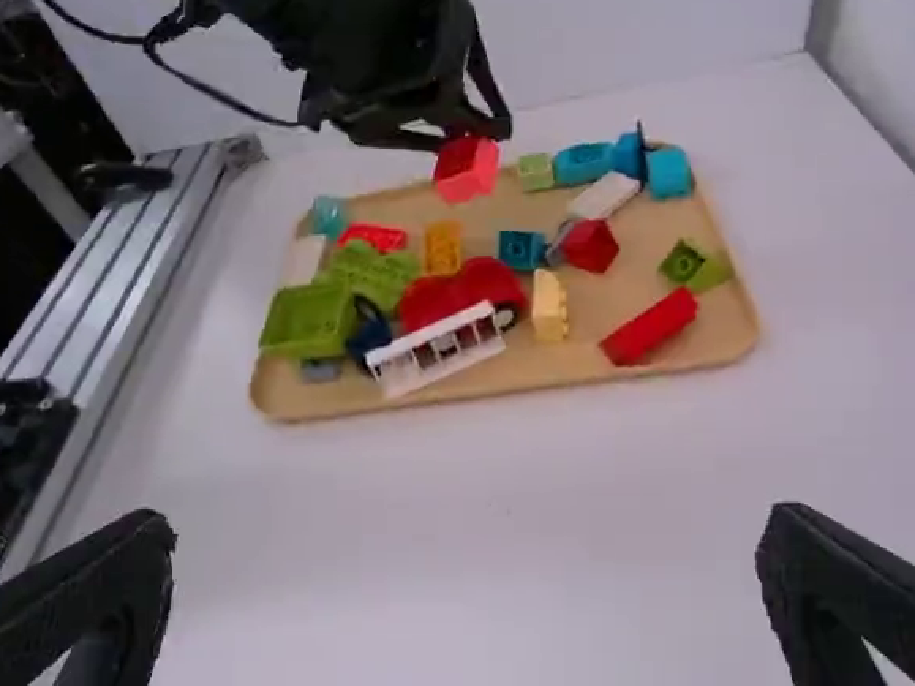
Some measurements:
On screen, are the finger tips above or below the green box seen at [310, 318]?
below
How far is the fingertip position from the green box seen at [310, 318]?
431 millimeters
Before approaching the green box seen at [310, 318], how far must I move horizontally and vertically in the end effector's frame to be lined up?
128 millimeters to the left; 151 millimeters down
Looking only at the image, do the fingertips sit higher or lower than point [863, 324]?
lower
